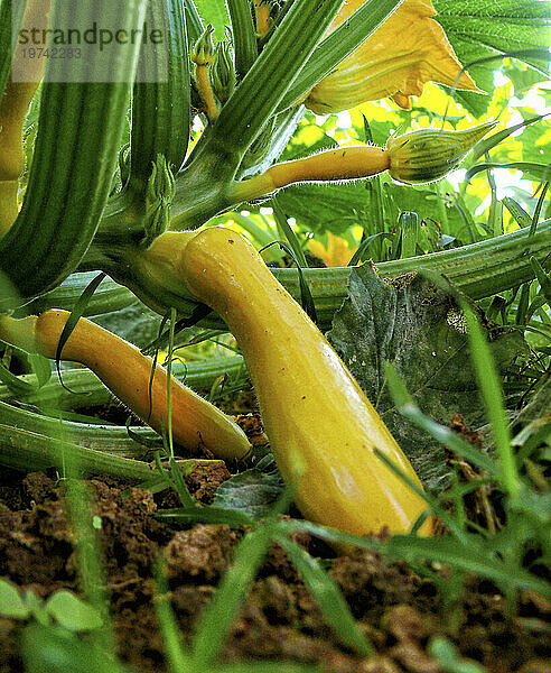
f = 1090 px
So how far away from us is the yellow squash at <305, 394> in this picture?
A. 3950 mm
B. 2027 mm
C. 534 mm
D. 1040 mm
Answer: C
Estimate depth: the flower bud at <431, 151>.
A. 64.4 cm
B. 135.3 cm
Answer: A
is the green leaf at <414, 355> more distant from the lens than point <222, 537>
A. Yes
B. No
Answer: A
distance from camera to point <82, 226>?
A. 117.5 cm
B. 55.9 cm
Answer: B
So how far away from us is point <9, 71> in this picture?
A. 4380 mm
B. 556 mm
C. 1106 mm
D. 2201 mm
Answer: B
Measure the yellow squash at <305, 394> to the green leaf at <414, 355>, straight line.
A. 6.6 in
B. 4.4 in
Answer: B
